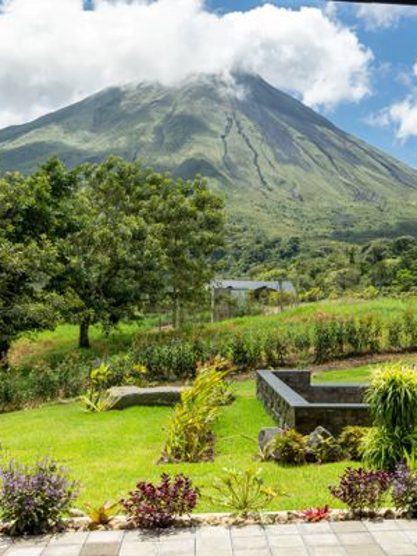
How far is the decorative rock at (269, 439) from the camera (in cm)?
615.6
